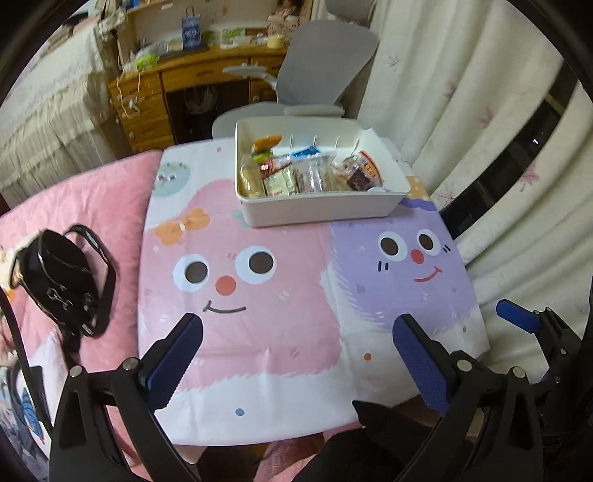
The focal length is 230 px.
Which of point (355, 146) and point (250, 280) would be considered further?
point (355, 146)

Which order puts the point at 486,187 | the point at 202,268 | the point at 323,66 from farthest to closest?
the point at 323,66, the point at 486,187, the point at 202,268

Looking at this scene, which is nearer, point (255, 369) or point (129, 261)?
point (255, 369)

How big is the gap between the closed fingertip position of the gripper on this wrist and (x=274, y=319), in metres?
0.219

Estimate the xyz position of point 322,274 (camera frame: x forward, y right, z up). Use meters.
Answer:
(0.378, 0.047, -0.038)

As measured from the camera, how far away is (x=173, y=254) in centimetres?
36.7

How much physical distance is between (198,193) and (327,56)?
76.8 centimetres

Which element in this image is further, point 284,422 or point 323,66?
point 323,66

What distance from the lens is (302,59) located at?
2.430ft

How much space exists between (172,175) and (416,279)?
22.35 inches

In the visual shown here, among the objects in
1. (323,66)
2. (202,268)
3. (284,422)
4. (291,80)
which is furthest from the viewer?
(291,80)

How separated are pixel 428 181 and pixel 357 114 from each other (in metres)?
0.414

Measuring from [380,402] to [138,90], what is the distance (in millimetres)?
1594

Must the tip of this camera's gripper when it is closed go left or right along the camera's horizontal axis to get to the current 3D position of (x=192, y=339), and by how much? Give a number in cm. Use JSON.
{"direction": "left", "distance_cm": 5.0}

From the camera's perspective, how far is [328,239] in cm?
41.2

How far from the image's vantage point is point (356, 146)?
541mm

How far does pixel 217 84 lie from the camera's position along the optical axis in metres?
1.236

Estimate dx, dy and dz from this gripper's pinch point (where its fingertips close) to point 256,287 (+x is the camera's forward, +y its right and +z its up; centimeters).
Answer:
(22.6, -6.1, -2.3)

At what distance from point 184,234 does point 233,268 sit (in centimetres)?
12.1

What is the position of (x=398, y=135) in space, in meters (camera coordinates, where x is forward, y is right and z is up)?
(0.594, 0.322, 0.363)

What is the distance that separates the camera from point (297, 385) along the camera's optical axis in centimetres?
29.2

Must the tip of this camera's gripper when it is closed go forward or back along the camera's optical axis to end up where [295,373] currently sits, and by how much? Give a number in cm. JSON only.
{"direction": "forward", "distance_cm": 16.9}

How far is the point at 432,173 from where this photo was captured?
488mm

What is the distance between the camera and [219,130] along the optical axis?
865 millimetres

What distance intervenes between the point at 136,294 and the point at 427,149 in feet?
2.701

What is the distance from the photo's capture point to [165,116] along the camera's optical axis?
1025 millimetres

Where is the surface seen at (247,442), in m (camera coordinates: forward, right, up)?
(0.240, -0.069, -0.278)
